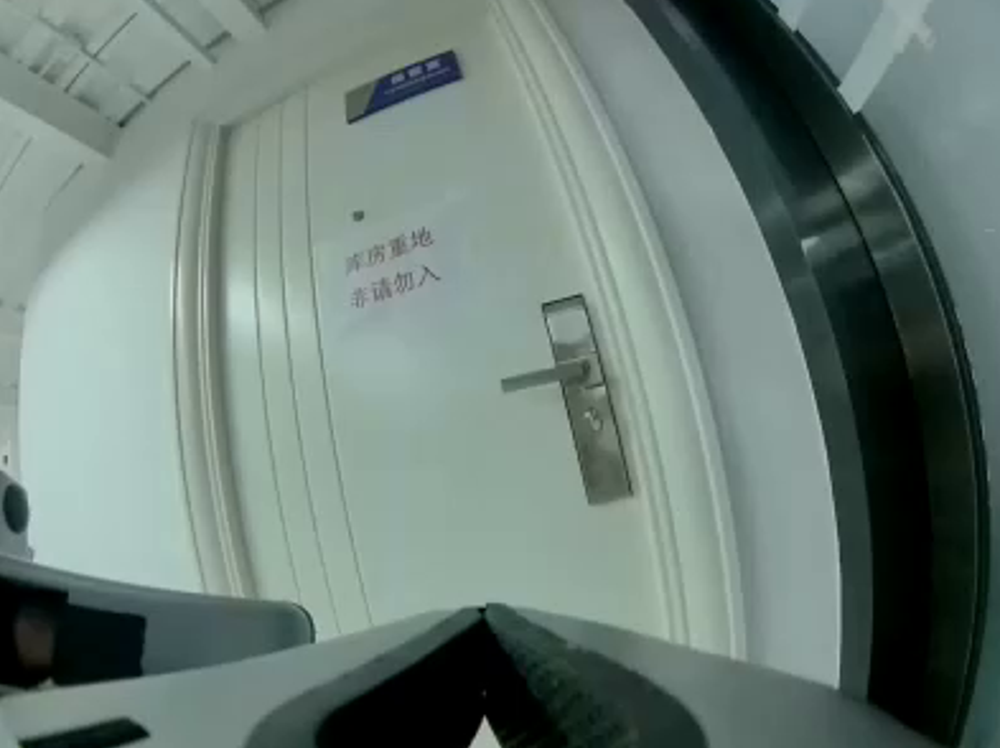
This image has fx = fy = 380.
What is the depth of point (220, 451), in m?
0.744
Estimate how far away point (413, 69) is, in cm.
72.5
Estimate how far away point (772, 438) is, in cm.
48.2
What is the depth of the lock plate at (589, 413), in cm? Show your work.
Physical size ≈ 32.6 cm
Opposite edges: (563, 298), (611, 499)
Apparent size = √((611 − 563)² + (499 − 298)²) = 207 px
Distance from the camera = focal length × physical size ÷ apparent size = 380 × 32.6 ÷ 207 = 59.8 cm
